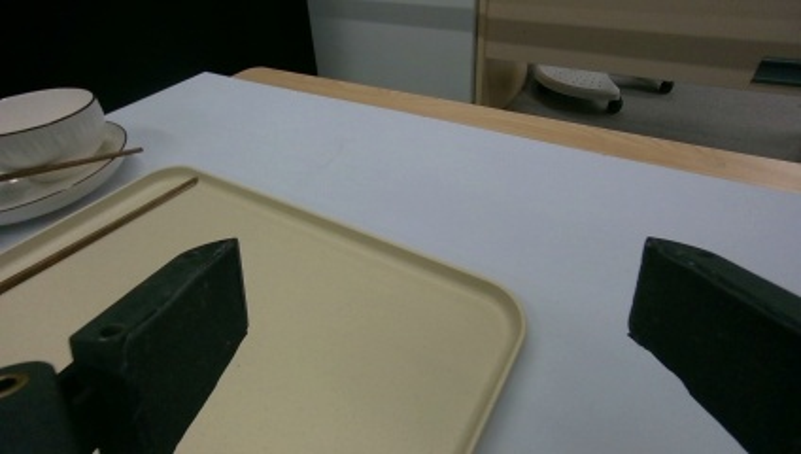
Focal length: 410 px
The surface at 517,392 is 0.0 cm above the table.
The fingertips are 13.4 cm off the table.
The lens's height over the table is 21.2 cm.
